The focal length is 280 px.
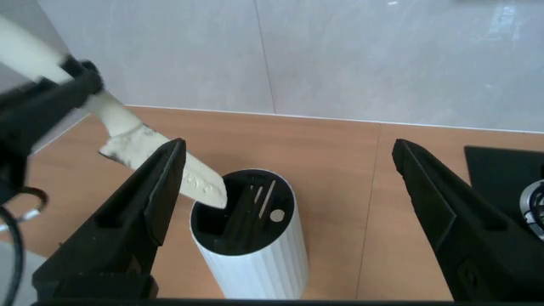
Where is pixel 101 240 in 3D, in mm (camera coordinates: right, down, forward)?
(-45, 23, 75)

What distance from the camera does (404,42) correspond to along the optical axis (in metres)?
0.605

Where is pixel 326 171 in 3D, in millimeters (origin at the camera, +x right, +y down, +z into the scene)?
(146, 45, 692)

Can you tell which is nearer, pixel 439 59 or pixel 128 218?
pixel 128 218

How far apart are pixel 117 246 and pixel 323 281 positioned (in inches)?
18.91

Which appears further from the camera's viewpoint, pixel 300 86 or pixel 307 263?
pixel 300 86

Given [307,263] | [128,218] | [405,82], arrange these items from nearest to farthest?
[128,218] → [307,263] → [405,82]

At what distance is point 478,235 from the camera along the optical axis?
7.6 centimetres

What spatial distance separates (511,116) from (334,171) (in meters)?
0.410

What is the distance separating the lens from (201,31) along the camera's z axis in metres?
0.798

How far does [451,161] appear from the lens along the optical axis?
62.0 centimetres

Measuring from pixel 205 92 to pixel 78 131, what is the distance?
0.498 metres

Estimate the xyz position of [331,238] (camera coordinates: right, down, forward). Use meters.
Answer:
(0.126, 0.168, 0.547)

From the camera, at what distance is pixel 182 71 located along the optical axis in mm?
929

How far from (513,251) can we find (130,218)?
105 millimetres

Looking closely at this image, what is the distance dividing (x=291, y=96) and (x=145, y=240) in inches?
29.95

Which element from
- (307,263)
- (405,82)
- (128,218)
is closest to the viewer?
(128,218)

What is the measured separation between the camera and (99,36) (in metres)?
0.980

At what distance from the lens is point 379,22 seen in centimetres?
60.0

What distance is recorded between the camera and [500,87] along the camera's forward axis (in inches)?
23.09

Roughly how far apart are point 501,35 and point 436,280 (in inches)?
18.84

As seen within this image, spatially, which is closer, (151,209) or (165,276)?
(151,209)

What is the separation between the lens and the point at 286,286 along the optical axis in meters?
0.382
